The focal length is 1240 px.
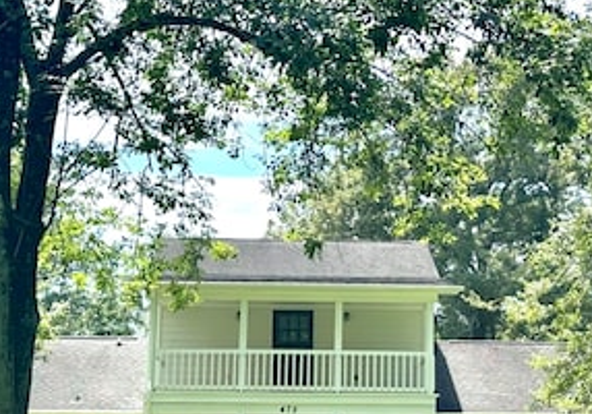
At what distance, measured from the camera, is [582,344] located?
829 inches

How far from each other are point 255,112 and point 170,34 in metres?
2.04

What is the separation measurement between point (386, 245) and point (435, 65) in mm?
12924

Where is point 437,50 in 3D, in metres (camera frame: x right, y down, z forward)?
(1.69, -1.87, 14.68)

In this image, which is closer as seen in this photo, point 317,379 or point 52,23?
point 52,23

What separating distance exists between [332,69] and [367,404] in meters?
12.6

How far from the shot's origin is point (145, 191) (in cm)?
1833

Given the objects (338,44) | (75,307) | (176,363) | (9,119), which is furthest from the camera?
(75,307)

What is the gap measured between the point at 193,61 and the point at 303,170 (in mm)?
2210

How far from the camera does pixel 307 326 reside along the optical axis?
89.0 feet

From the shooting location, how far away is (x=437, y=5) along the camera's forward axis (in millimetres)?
14579

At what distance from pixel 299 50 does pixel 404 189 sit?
590 centimetres

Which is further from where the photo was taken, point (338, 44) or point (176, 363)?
point (176, 363)

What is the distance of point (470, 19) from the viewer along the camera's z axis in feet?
48.4

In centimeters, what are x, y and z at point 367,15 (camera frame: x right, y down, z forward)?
(80, -215, 1383)

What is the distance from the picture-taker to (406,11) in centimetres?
1398

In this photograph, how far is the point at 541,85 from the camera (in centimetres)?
1434

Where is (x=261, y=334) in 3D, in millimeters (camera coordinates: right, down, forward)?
(-734, 2773, 27246)

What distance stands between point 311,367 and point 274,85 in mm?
8965

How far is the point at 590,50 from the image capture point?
47.7 ft

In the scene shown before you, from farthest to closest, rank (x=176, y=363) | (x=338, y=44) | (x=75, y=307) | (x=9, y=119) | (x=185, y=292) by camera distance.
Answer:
(x=75, y=307) → (x=176, y=363) → (x=185, y=292) → (x=9, y=119) → (x=338, y=44)

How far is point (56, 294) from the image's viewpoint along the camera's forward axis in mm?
58729

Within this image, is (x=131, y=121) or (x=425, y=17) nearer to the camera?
(x=425, y=17)
